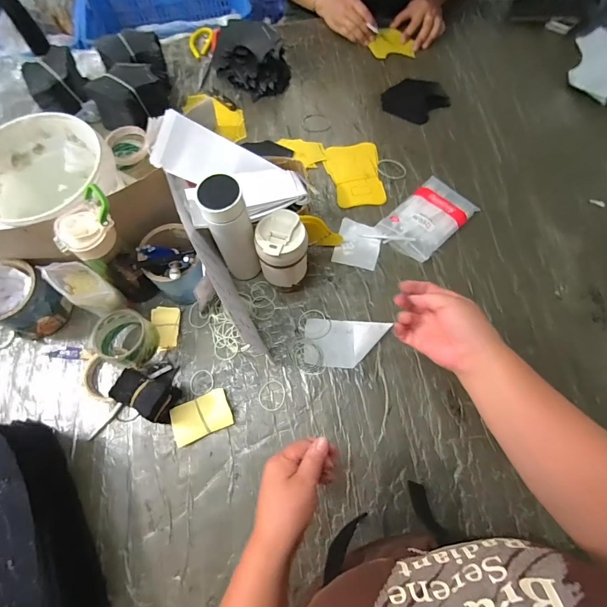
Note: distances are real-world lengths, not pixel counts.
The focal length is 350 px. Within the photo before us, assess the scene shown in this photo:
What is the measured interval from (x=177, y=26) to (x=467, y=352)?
137.7cm

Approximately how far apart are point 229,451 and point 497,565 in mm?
404

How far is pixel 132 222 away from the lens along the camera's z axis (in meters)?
0.538

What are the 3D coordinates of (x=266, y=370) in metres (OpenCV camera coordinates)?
(-0.065, 0.115, 0.609)

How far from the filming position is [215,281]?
474mm

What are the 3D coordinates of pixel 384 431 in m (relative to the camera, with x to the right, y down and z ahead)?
(0.129, 0.204, 0.573)

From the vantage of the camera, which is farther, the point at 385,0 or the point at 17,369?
the point at 385,0

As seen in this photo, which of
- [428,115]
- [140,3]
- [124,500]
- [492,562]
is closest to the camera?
[492,562]

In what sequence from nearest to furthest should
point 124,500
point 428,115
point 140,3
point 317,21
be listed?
point 124,500
point 428,115
point 317,21
point 140,3

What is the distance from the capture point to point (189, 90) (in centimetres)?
81.9

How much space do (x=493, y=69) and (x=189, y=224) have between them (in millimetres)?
788

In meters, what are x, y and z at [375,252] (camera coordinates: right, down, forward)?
(0.136, -0.098, 0.674)

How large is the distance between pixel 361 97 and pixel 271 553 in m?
0.863

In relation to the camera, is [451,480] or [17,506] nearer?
[17,506]

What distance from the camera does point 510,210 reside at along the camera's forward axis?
27.29 inches

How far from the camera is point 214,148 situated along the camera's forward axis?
0.622 meters

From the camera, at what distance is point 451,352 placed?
39.7cm

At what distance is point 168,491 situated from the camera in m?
0.544

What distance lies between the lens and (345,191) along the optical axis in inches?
28.37

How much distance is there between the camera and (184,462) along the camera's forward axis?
0.556m

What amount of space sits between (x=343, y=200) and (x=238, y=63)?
406 millimetres

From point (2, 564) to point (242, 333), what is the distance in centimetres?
39.1
